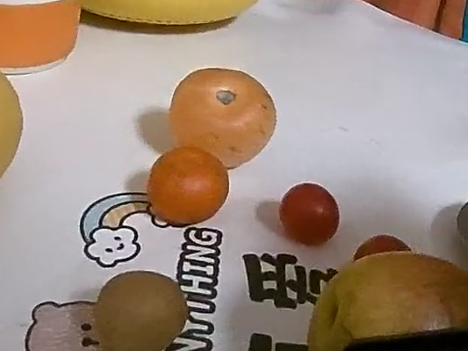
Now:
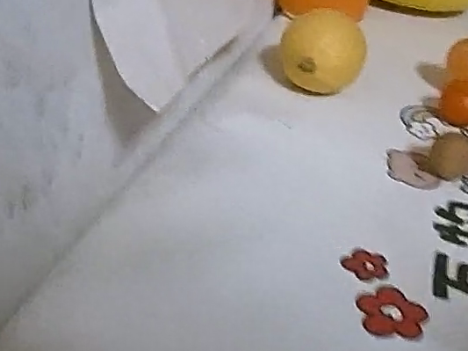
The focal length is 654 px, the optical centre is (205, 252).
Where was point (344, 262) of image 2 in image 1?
out of view
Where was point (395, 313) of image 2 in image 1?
out of view
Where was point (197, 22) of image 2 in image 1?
out of view
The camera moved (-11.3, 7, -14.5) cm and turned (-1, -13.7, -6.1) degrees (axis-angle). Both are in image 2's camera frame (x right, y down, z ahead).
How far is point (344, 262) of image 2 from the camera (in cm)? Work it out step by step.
Match in image 1: out of view, so can't triangulate
Depth ≈ 28.3 cm
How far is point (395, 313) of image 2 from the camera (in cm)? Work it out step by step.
Match in image 1: out of view, so can't triangulate
Depth ≈ 26.1 cm
